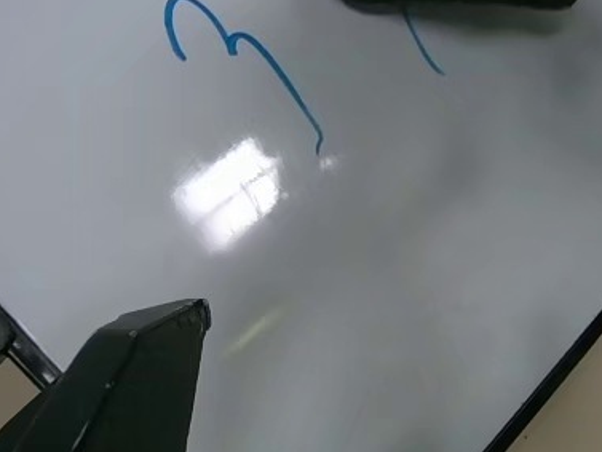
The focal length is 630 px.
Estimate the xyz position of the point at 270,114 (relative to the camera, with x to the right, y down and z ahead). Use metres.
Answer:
(-0.007, -0.029, 0.167)

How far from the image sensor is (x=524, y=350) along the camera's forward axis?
6.64 inches

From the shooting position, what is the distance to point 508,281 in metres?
0.173

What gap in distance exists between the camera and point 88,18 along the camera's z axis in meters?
0.161

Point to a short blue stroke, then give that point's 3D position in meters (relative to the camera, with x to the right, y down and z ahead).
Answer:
(420,47), at (0.035, -0.051, 0.182)

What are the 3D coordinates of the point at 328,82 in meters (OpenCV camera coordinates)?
(0.008, -0.039, 0.173)

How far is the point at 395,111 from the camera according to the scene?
0.577ft

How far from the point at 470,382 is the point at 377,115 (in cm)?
7.7

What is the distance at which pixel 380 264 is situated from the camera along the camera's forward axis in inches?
6.52

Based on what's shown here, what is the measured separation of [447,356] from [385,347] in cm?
1.8

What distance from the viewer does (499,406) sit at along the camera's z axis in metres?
0.163

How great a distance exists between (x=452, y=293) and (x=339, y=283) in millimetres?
32

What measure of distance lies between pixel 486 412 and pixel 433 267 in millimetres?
42

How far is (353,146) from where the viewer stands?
17.1 centimetres

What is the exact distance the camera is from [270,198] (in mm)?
162
